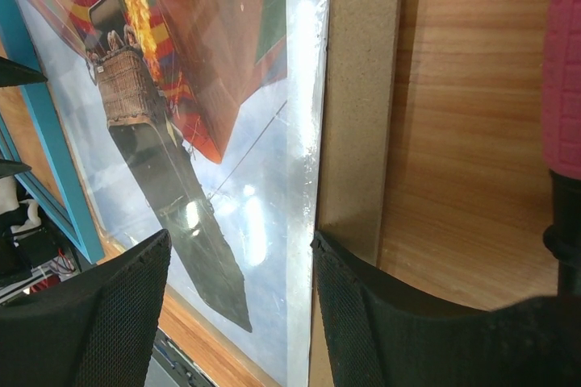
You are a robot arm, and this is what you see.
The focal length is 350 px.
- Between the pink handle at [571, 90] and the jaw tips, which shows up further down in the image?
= The jaw tips.
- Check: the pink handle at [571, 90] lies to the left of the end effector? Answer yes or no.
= No.
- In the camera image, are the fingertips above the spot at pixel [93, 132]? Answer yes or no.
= No.
